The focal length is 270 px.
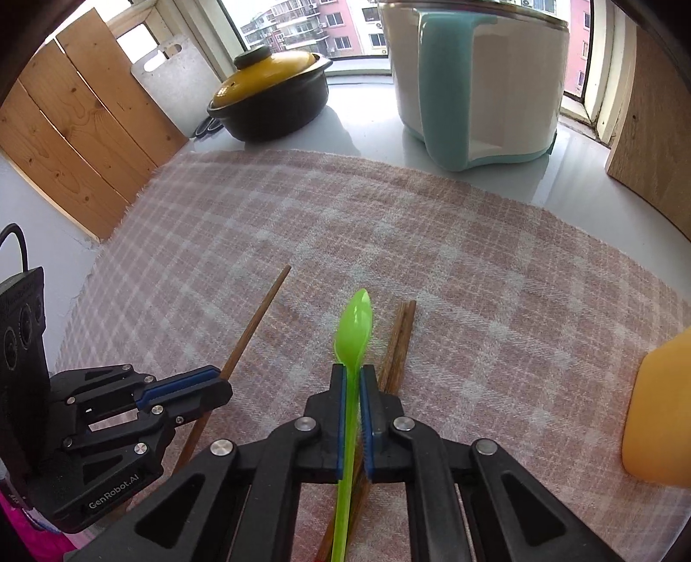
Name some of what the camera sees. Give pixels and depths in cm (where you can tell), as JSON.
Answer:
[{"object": "green plastic spoon", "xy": [355, 330], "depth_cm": 12.3}, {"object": "yellow container", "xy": [660, 408]}]

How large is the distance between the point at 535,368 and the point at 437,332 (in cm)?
6.7

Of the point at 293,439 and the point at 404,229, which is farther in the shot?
the point at 404,229

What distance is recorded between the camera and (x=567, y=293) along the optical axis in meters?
0.134

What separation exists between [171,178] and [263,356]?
14.76 inches

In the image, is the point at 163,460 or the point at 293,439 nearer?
the point at 293,439

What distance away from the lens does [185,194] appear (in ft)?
1.008

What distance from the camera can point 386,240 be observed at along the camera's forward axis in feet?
0.614

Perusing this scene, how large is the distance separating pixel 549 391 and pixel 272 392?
0.175 m

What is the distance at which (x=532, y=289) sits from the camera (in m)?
0.144

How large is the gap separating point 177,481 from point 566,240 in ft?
0.829

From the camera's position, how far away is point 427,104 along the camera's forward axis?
0.134 meters

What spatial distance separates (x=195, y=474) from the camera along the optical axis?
49mm

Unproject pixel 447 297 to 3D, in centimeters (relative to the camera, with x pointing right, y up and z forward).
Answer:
(6.4, -1.0, 15.8)

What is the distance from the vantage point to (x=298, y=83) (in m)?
0.240

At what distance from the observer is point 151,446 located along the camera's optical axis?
3.25 inches

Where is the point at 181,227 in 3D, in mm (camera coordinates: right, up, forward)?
(-195, 67, 272)

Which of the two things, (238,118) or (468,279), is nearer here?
(468,279)
